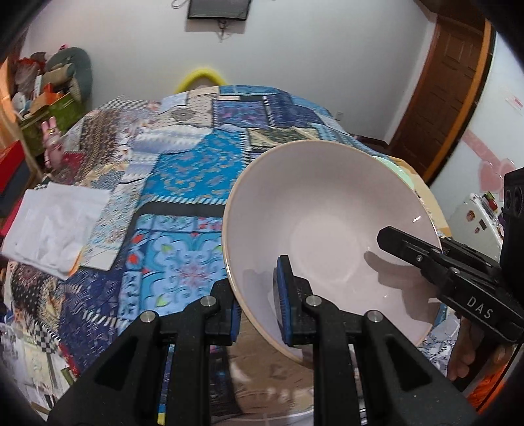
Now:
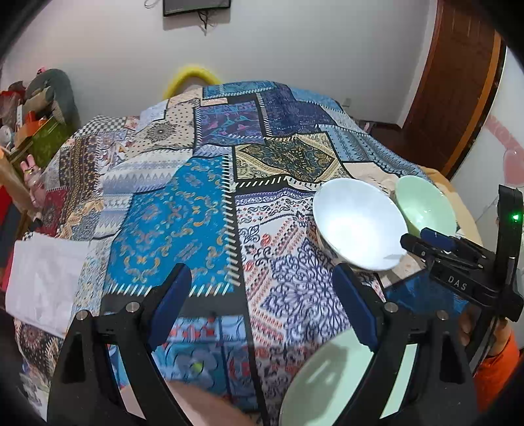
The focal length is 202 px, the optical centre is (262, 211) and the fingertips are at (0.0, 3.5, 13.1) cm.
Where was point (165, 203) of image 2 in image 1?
[199, 152]
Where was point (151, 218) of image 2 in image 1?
[187, 159]
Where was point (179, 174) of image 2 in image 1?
[207, 137]
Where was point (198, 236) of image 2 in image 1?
[224, 173]
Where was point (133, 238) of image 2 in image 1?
[173, 169]
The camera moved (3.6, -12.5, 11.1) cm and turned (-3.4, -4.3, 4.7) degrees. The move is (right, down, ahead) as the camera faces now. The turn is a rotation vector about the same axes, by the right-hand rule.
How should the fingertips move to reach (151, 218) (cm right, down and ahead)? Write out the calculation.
In image 1: (187, 159)
Lens distortion: too large to triangulate
Depth by eye: about 26.7 cm
Right of the camera: about -16.6 cm
Down from the camera: about 0.9 cm
Offset = (right, down, depth) - fingertips = (-16.6, 0.9, 26.7) - (0.0, 3.5, 13.1) = (-16.6, -2.6, 13.6) cm
If I closed now, would that point be between the fingertips? no
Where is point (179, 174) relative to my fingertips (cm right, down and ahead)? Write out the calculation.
In image 1: (207, 137)
Lens distortion: too large to triangulate
Depth by eye: about 33.1 cm
Right of the camera: about -14.7 cm
Down from the camera: about -6.7 cm
Offset = (right, down, depth) - fingertips = (-14.7, -6.7, 33.1) - (0.0, 3.5, 13.1) = (-14.7, -10.2, 20.0) cm
If I closed now, would that point be between the fingertips? no
